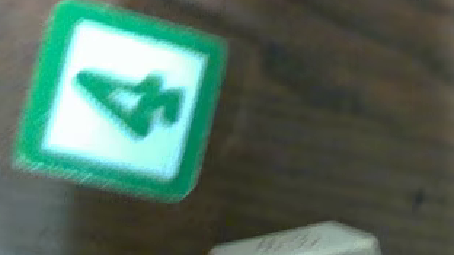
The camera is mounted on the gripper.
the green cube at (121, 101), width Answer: 0.030 meters
